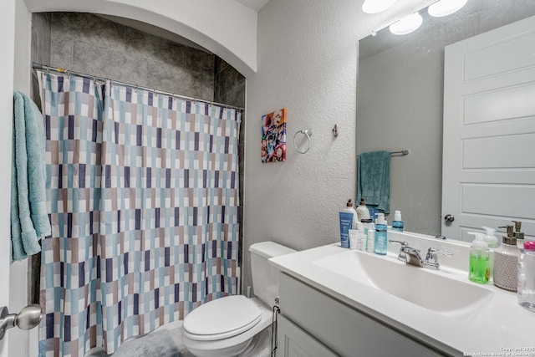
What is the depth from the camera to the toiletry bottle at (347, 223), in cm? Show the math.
Edges: (348, 199), (348, 248)
True size across the view ≈ 23.8 cm
Size in the image = 248 − 199 = 49 px
Focal length ≈ 230 px
Depth = focal length × true size / size in the image = 230 × 23.8 / 49 = 111.7 cm
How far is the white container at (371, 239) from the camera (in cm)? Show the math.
Edges: (371, 222), (369, 252)
True size across the view ≈ 13.6 cm
Size in the image = √((371 − 369)² + (252 − 222)²) = 30 px
Depth = focal length × true size / size in the image = 230 × 13.6 / 30 = 104.3 cm
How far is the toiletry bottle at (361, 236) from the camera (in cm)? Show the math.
Edges: (360, 221), (362, 250)
True size across the view ≈ 13.6 cm
Size in the image = √((362 − 360)² + (250 − 221)²) = 29 px
Depth = focal length × true size / size in the image = 230 × 13.6 / 29 = 107.9 cm
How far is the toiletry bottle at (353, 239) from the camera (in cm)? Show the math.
Edges: (353, 229), (353, 249)
True size across the view ≈ 9.7 cm
Size in the image = 249 − 229 = 20 px
Depth = focal length × true size / size in the image = 230 × 9.7 / 20 = 111.5 cm
